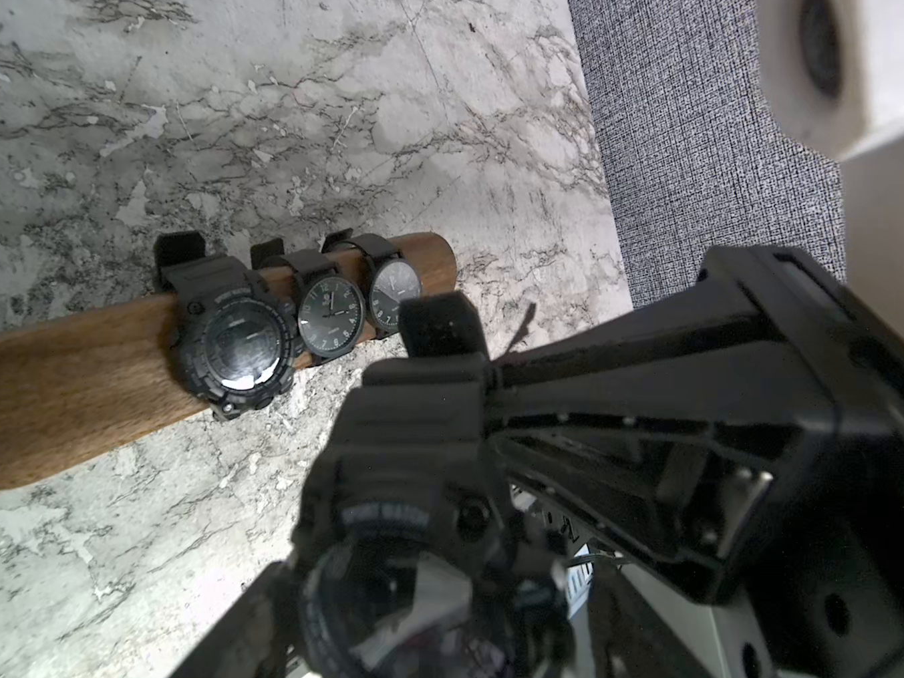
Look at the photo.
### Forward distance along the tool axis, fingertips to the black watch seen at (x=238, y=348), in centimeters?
9.8 centimeters

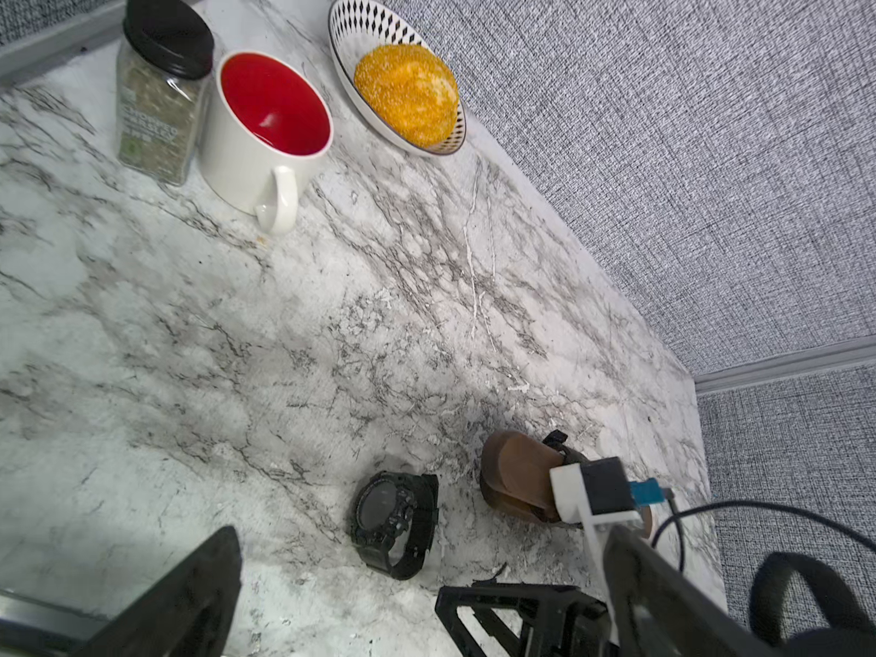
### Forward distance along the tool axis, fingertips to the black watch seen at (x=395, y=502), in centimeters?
12.3 centimeters

